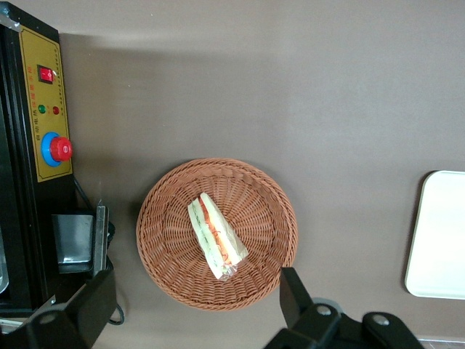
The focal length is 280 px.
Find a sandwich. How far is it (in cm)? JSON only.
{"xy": [216, 237], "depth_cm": 46.4}
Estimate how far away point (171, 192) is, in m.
0.52
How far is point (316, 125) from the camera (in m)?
0.53
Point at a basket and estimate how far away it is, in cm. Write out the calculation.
Pixel: (163, 251)
Endpoints: (136, 234), (297, 234)
Apparent span = 297 - 136 = 161 px
Real span ≈ 29.1 cm
Depth = focal length · real span / apparent span = 280 · 29.1 / 161 = 50.6 cm
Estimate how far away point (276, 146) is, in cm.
53.7
